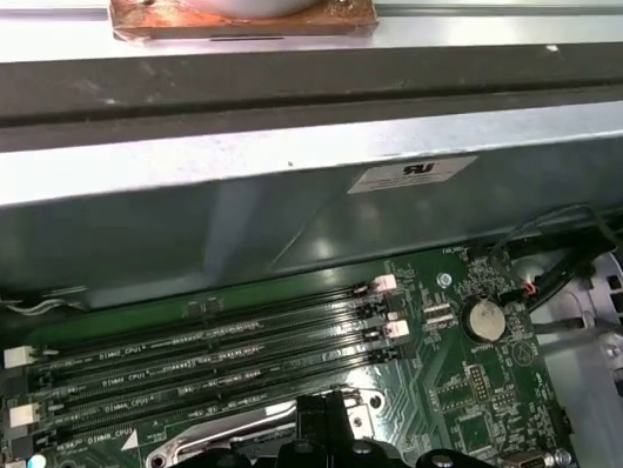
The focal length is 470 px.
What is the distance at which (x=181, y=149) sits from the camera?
0.060 m

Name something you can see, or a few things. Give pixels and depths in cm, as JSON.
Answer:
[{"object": "coin battery", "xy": [482, 318], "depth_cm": 23.0}]

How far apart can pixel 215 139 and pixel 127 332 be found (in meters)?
0.149

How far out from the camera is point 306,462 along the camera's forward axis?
0.102 m

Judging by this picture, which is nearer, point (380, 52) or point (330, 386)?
point (380, 52)

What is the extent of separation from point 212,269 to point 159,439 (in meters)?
0.073

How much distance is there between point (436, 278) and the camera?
0.236m

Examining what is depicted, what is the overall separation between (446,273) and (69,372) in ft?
0.576

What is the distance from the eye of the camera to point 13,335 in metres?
0.176

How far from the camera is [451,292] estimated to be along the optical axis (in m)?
0.236

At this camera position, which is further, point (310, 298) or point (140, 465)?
point (310, 298)

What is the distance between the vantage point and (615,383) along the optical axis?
26.5cm

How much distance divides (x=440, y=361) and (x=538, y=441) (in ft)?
0.204

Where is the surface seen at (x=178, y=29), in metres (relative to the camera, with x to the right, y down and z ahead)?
(-0.072, -0.110, 0.248)

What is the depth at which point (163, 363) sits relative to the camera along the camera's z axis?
18.8cm

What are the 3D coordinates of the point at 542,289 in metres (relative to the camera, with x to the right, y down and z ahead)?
(0.127, 0.031, 0.261)

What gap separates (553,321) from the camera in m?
0.266

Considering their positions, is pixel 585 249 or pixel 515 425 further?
pixel 585 249
